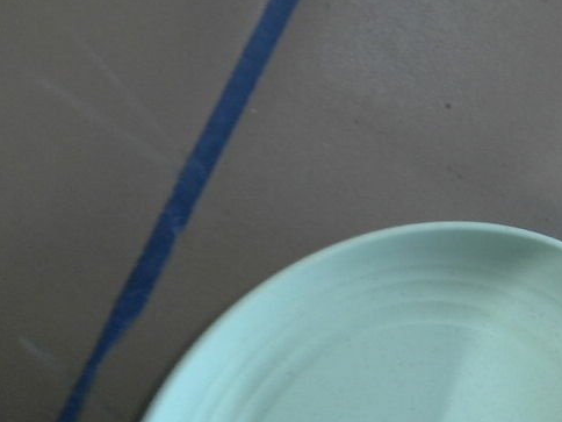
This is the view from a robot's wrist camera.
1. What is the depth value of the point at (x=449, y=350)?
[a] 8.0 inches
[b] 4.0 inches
a
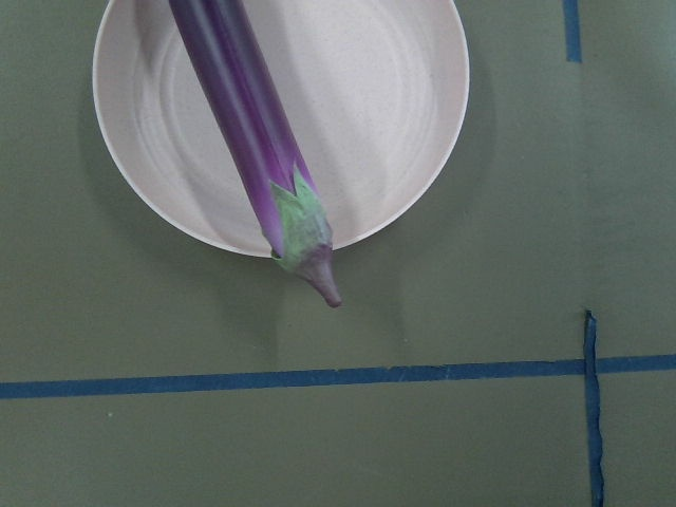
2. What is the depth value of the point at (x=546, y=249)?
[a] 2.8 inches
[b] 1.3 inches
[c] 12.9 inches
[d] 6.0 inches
c
